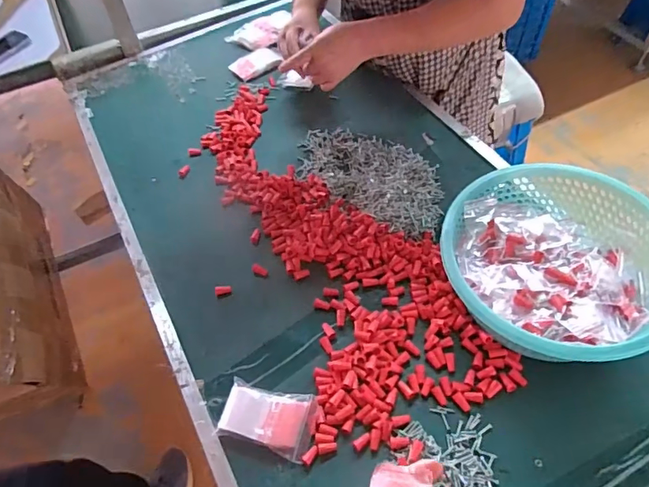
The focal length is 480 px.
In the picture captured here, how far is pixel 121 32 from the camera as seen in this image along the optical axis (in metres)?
1.056

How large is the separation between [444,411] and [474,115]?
0.676 m

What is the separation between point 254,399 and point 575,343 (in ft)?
1.222

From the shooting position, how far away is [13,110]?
7.582 feet

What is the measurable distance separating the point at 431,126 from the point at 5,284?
991 mm

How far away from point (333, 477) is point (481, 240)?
34.7cm

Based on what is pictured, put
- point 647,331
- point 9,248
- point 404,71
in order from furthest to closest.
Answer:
point 9,248
point 404,71
point 647,331

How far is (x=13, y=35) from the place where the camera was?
1158mm

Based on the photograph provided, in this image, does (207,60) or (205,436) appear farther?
(207,60)

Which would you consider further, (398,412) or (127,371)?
(127,371)

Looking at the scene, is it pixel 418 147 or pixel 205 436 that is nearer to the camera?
pixel 205 436

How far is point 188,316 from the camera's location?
2.243 ft

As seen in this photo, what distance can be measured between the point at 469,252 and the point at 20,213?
119.7cm

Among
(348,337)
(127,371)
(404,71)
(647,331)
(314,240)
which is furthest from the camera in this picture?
(127,371)

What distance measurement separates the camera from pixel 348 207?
74.4cm

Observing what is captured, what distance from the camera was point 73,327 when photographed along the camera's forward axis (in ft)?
4.874

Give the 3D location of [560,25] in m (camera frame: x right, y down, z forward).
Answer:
(1.090, -1.005, 2.256)

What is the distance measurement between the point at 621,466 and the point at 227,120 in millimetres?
795

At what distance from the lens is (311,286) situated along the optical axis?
69.3cm

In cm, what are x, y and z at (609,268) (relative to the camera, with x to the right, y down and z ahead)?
(35.1, 3.1, 59.7)

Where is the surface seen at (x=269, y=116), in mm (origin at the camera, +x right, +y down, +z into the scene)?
(-105, -240, 912)

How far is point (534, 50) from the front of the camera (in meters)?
2.157

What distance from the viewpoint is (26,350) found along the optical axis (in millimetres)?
1082
